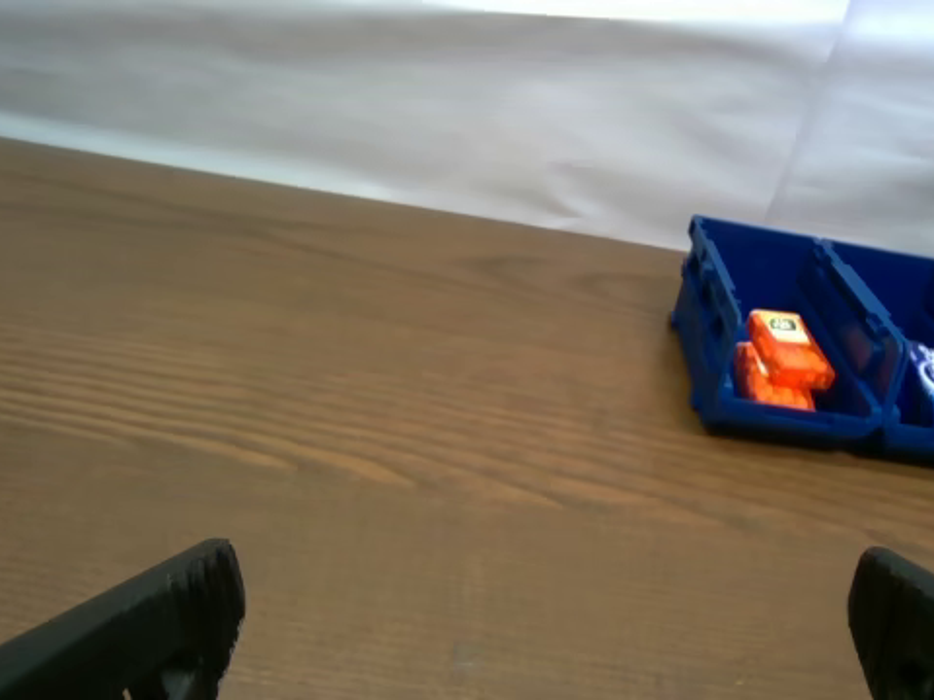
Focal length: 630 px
(1) how far forward must the claw go to be level with the tray located at x=761, y=409
(Unit: inches)
Solution: Approx. 9.7 inches
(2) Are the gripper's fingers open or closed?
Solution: Open, spread wide apart
(3) Would lining up on the orange candies located at x=783, y=360 mean heading right? Write 1 for yes and 0 for no.
Solution: 1
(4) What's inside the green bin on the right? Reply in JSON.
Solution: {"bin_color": "blue, not green", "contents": "small orange packs in one bin, a blue and white item in the other"}
(5) What is the projected distance from the fingertips to the orange candies located at x=783, y=360 along the approach direction? (Unit: inches)
Solution: Approx. 11.0 inches
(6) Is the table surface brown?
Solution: Yes, it's brown.
